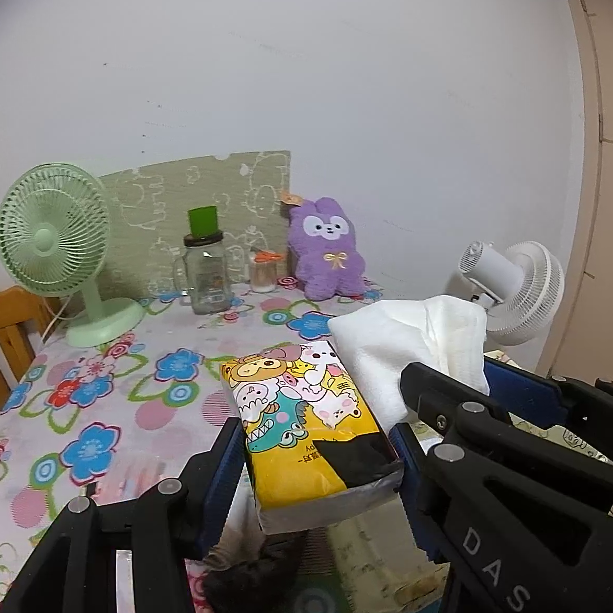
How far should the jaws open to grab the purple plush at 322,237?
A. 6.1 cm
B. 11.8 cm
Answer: B
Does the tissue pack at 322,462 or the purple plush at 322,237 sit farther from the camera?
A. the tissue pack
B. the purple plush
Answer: B
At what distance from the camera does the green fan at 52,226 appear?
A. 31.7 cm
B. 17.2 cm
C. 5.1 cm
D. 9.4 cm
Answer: A
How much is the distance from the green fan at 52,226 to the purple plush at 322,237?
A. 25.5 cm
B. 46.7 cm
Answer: B
